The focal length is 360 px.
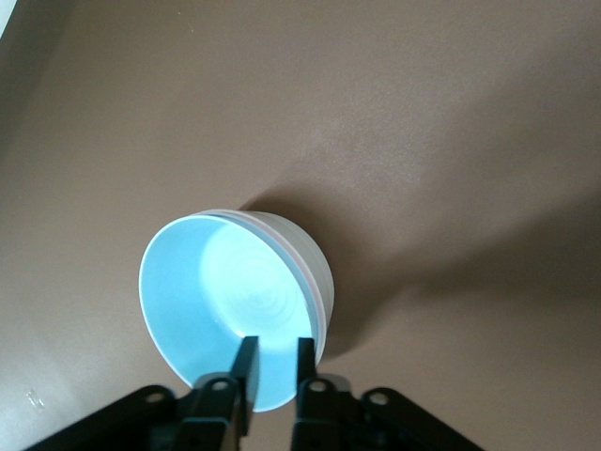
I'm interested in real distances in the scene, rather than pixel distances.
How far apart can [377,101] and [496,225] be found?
9.3 centimetres

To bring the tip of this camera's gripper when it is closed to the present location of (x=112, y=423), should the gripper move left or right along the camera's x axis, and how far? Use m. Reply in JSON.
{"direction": "left", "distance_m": 0.041}

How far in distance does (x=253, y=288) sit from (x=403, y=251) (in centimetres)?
10.8

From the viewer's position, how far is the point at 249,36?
0.743 ft

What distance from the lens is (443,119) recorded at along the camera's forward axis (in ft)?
0.626

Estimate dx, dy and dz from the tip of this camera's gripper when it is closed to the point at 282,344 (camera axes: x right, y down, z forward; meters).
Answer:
(-0.004, 0.022, 0.090)

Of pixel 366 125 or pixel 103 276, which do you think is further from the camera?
pixel 103 276

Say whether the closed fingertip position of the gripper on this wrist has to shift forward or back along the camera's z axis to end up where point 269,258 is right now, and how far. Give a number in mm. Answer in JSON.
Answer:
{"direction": "forward", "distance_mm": 83}

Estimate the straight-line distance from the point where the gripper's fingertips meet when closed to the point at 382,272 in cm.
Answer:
9.1

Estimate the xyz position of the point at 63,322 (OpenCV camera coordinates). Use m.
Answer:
(-0.266, 0.106, 0.400)

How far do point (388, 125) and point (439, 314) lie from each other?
11.5cm

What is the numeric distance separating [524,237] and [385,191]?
3.00 inches

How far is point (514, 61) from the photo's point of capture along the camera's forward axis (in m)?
0.172

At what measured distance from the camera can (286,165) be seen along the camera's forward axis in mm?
236

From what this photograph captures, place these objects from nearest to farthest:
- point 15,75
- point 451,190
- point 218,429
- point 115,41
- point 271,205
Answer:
point 218,429
point 451,190
point 271,205
point 115,41
point 15,75

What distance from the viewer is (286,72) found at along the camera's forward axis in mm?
222

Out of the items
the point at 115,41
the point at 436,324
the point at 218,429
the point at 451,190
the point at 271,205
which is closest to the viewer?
the point at 218,429

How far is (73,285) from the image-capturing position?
373 mm

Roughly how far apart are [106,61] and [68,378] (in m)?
0.361

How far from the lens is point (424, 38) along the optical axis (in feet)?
0.609

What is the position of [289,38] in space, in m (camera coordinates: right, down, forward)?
(-0.008, -0.113, 0.216)

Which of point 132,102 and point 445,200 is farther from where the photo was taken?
point 132,102

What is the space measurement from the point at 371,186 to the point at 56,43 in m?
0.292

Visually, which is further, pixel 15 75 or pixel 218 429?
pixel 15 75

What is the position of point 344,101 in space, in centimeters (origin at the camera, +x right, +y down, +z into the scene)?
(2.4, -7.3, 21.1)

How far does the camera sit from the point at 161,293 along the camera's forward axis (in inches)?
9.28

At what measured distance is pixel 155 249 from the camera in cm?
21.7
